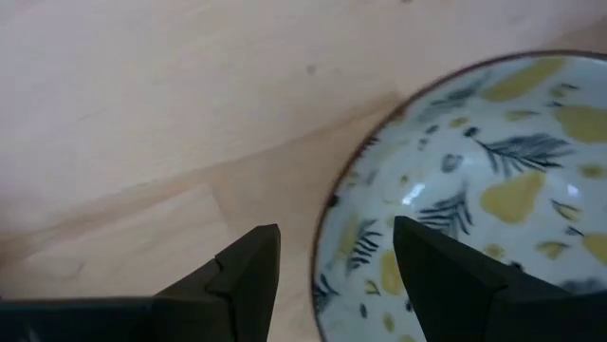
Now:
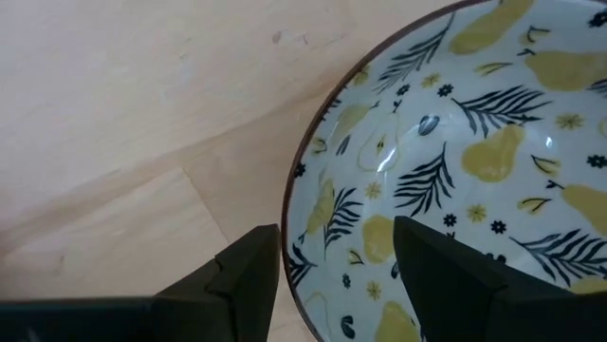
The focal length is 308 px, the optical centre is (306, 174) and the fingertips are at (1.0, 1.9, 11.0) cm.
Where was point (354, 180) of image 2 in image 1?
[376, 212]
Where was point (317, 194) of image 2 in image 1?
[344, 224]
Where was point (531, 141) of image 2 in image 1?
[552, 186]
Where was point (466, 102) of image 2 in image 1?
[490, 144]
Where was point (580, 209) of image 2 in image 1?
[600, 258]
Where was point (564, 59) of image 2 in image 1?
[592, 114]
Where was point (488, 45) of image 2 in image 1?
[519, 95]
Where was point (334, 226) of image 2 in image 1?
[354, 255]
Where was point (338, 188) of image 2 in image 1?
[361, 219]
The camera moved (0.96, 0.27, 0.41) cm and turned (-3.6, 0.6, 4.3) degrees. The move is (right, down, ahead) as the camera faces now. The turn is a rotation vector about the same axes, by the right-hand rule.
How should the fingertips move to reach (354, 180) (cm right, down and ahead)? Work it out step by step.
In image 1: (376, 212)
Lens distortion: small
Without the rotation = (376, 212) rotated by (3.6, -0.6, -4.3) degrees = (374, 187)
Disparity in x = 374 − 354 = 20 px
Pixels from centre = 374 − 306 = 68 px
Depth = (focal length × move right − pixels from centre × move ahead) ÷ disparity = (308 × 0.96 − 68 × 0.41) ÷ 20 = (295.68 − 27.88) ÷ 20 = 267.8 ÷ 20 = 13.4 cm
Right of the camera = (x − centre x) × depth ÷ focal length = (354 − 306) × 13.4 ÷ 308 = 2.1 cm
Down from the camera = (y − centre y) × depth ÷ focal length = (180 − 174) × 13.4 ÷ 308 = 0.3 cm
From the fingertips = (right, down, depth) − fingertips = (2.1, 0.3, 13.4) − (1.0, 1.9, 11.0) = (1.1, -1.6, 2.4) cm
Between the fingers? no
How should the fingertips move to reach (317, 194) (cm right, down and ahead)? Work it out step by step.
In image 1: (344, 224)
Lens distortion: small
Without the rotation = (344, 224) rotated by (3.6, -0.6, -4.3) degrees = (343, 201)
Disparity in x = 343 − 317 = 26 px
Pixels from centre = 343 − 306 = 37 px
Depth = (focal length × move right − pixels from centre × move ahead) ÷ disparity = (308 × 0.96 − 37 × 0.41) ÷ 26 = (295.68 − 15.17) ÷ 26 = 280.51 ÷ 26 = 10.8 cm
Right of the camera = (x − centre x) × depth ÷ focal length = (317 − 306) × 10.8 ÷ 308 = 0.4 cm
Down from the camera = (y − centre y) × depth ÷ focal length = (194 − 174) × 10.8 ÷ 308 = 0.7 cm
From the fingertips = (right, down, depth) − fingertips = (0.4, 0.7, 10.8) − (1.0, 1.9, 11.0) = (-0.6, -1.2, -0.2) cm
Between the fingers? maybe
